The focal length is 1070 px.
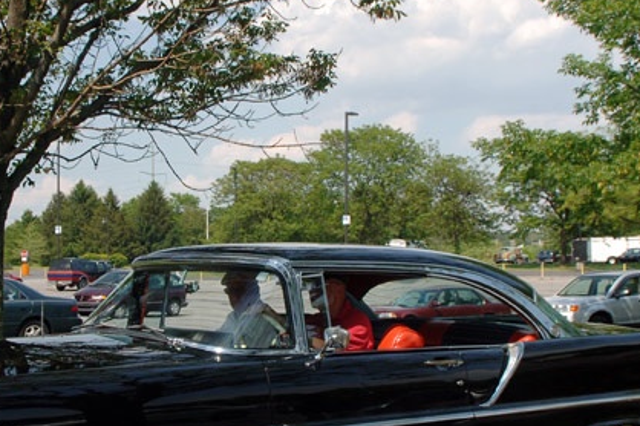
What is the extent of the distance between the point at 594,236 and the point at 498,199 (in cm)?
625

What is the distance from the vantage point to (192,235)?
261 ft

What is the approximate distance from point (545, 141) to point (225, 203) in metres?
56.4

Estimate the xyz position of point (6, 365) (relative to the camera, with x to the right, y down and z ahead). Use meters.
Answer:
(-1.37, 0.67, 4.63)

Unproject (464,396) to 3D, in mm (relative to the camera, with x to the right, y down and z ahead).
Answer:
(728, 926, 5442)

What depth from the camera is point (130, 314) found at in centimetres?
583

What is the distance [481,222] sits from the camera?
226 ft

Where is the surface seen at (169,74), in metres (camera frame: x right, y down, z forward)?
(-1.33, -1.22, 9.42)

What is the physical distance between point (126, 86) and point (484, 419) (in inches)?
197

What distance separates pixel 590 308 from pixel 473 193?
157ft

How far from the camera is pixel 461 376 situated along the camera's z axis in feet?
17.9

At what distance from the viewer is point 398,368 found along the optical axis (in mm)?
5269

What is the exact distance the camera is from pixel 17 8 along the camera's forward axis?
8846 mm

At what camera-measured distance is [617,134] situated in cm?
1565

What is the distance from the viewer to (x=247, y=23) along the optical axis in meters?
9.89

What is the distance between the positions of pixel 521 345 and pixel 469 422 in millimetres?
554

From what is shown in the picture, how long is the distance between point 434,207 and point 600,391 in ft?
201

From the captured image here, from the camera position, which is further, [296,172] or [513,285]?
[296,172]

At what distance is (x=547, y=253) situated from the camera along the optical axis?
76848 millimetres
